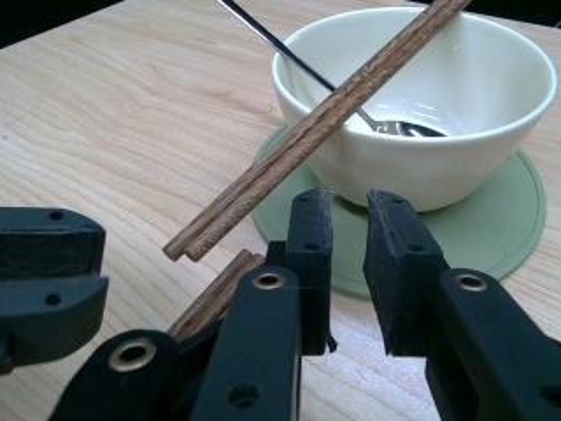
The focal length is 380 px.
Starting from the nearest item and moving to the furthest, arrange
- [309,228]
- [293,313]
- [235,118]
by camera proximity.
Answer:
[293,313], [309,228], [235,118]

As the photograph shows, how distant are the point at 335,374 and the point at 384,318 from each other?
0.073 meters

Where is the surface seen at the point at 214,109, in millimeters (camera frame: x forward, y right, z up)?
(279, -46, 73)

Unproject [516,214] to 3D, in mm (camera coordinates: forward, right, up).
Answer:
(180, 118, -2)

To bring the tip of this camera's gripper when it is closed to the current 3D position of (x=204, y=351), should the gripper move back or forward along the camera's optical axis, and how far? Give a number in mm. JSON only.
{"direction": "back", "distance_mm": 46}

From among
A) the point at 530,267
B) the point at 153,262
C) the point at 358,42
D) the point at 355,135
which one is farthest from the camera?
the point at 358,42

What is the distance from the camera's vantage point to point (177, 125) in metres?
0.270

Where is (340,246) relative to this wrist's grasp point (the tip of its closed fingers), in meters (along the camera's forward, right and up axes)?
(0.068, 0.009, -0.011)

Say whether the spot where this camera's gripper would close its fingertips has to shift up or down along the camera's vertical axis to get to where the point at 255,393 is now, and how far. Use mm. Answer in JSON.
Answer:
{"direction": "down", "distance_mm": 17}

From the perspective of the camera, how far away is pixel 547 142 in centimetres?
21.9

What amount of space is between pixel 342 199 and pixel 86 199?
0.145 metres

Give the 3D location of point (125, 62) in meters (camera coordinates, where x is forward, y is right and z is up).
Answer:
(0.345, -0.134, 0.129)

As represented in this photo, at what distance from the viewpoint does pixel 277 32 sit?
0.362 meters

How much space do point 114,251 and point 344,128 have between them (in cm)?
13.3

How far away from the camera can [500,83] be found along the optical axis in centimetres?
18.1

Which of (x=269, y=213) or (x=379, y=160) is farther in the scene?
(x=269, y=213)

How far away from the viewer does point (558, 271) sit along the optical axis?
0.161 metres

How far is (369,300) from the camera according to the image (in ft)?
0.533

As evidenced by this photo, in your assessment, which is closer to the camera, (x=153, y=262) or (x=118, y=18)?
(x=153, y=262)

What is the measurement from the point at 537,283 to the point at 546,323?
0.064 ft

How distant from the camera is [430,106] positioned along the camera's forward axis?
0.700ft

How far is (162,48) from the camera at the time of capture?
359mm

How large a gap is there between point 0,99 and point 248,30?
0.212 m

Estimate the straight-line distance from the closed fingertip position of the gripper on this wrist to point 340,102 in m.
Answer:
0.051

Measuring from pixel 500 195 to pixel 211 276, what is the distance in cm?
15.2

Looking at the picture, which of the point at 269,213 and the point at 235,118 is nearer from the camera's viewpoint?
the point at 269,213

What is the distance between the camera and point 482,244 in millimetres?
171
